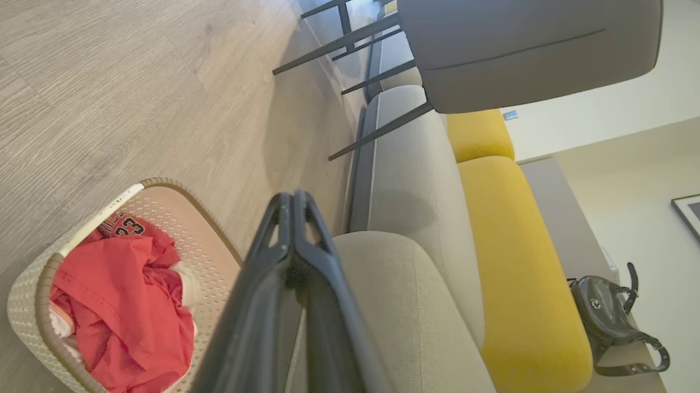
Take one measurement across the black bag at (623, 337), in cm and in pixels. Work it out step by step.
Physical span ≈ 41.4 cm
Opposite edges: (606, 280), (635, 374)
Apparent span = √((635 − 606)² + (374 − 280)²) = 98 px
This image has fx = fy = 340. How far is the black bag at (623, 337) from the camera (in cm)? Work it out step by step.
Depth = focal length × physical span / apparent span = 340 × 41.4 / 98 = 143.6 cm
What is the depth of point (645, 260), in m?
1.773
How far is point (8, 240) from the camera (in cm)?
39.2
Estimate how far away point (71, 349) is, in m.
0.383
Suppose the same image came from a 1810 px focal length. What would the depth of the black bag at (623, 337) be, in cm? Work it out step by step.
Depth = focal length × physical span / apparent span = 1810 × 41.4 / 98 = 764.6 cm
